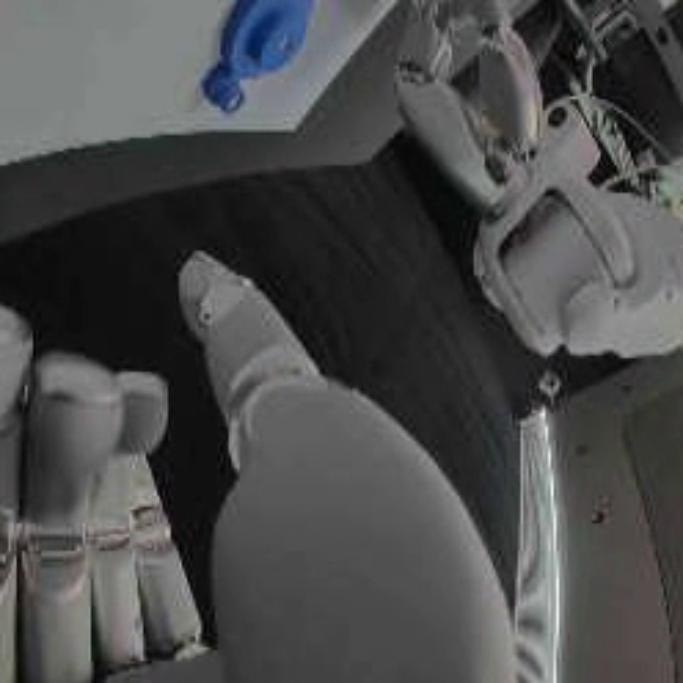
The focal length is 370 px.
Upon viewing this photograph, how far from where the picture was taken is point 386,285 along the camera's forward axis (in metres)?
1.482

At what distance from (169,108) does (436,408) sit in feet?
4.865

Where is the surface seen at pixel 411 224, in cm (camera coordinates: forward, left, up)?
(184.6, -35.2, 45.2)

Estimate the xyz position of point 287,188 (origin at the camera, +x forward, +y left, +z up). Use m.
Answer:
(1.178, 0.151, 0.392)

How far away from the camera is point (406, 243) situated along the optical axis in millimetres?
1726

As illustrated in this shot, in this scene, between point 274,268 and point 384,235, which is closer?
point 274,268

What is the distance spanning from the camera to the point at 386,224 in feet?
5.362

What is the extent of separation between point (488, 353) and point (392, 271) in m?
1.055

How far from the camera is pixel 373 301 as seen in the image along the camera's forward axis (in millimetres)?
1372

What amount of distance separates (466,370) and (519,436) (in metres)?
0.919

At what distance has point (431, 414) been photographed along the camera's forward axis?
1514 mm

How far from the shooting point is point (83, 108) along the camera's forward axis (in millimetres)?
147

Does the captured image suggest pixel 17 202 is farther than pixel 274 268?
No

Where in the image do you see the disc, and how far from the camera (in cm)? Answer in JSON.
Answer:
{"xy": [263, 34], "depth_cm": 19.5}

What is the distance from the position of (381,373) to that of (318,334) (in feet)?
0.995

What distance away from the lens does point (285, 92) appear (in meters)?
0.307

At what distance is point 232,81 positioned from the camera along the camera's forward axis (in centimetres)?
21.4

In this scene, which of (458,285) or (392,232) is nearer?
(392,232)
